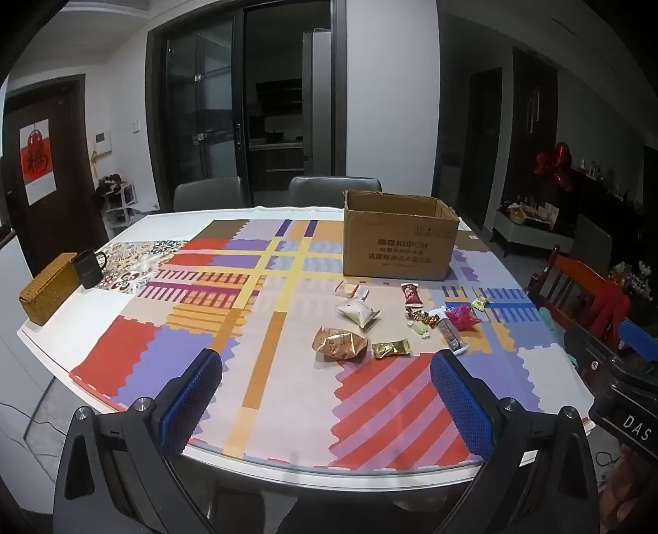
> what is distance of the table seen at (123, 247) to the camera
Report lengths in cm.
The camera is 72.0cm from the table seen at (123, 247).
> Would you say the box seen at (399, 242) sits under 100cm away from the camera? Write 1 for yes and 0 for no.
1
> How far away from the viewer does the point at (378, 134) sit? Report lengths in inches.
Depth: 53.6in.
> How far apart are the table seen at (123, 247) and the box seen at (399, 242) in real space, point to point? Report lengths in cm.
Close to 93.1cm.
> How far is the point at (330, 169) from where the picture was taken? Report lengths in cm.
I'd estimate 161.2cm.
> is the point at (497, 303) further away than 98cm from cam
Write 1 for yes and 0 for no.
0
